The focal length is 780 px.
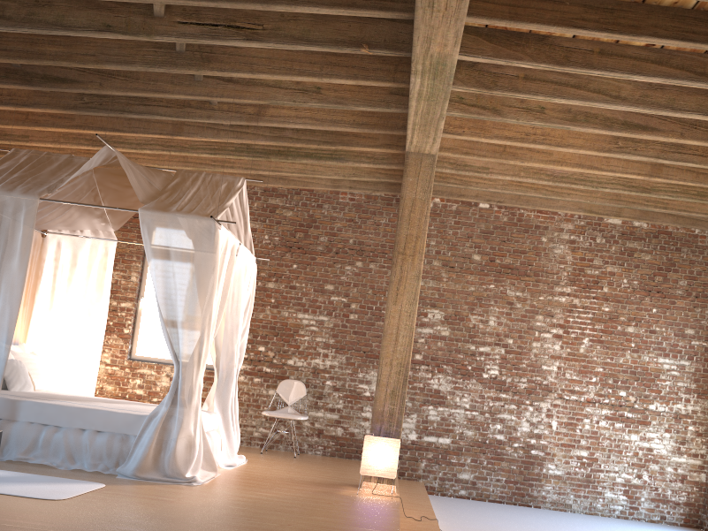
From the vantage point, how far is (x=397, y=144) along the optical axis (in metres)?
8.18

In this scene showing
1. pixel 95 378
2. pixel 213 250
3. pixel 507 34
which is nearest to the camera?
pixel 507 34

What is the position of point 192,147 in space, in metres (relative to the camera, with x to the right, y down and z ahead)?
(-1.79, -1.29, 8.89)

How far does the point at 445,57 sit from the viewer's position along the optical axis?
526cm

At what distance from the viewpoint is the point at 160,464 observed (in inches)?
235

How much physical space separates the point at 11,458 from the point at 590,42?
17.6 feet

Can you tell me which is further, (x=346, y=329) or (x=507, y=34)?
(x=346, y=329)

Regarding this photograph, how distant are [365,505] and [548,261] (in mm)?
4859

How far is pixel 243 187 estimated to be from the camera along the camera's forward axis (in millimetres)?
7412

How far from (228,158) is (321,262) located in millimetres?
1674

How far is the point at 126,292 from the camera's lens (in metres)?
9.92

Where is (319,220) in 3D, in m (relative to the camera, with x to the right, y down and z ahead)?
(-0.43, -0.56, 9.96)

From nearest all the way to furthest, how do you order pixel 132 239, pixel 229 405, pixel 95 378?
pixel 229 405 < pixel 95 378 < pixel 132 239

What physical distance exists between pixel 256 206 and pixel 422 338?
2675mm

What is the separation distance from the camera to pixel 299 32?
5.91 metres

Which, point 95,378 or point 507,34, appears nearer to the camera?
point 507,34

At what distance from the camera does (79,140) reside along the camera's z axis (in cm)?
896

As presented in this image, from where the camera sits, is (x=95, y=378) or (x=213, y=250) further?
(x=95, y=378)

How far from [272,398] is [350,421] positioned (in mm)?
1013

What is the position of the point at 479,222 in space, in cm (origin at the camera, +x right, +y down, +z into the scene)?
(157, -54, 986)

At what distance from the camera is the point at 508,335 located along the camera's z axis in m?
9.61

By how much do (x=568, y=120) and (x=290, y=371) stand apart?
4.61 metres

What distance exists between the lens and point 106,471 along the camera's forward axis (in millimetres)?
5993
